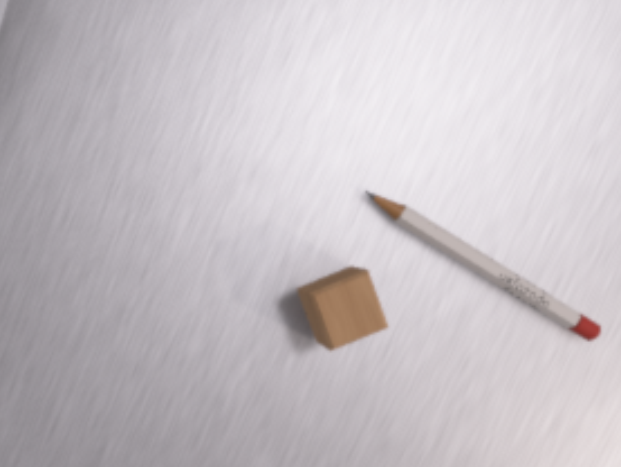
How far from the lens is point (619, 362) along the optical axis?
0.304 metres

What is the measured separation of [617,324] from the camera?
11.93 inches

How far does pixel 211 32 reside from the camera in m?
0.261

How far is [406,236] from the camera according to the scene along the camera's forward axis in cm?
28.1

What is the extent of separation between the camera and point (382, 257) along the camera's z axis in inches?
10.97

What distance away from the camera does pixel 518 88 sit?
0.953 feet

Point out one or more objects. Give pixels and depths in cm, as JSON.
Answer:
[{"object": "block", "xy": [341, 308], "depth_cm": 25.2}, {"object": "pencil", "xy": [489, 268], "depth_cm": 28.2}]

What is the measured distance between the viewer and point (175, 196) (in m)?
0.259
